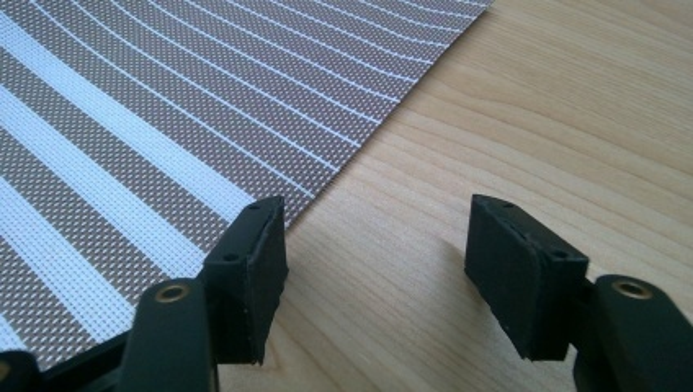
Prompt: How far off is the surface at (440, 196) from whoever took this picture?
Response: 14.0 cm

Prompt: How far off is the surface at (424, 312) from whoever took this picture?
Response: 11.8 cm

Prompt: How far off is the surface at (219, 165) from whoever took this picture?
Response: 14.8 cm

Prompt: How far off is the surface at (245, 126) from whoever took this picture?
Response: 15.8 cm

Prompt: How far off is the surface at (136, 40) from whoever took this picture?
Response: 19.1 cm

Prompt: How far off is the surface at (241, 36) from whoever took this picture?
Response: 19.1 cm

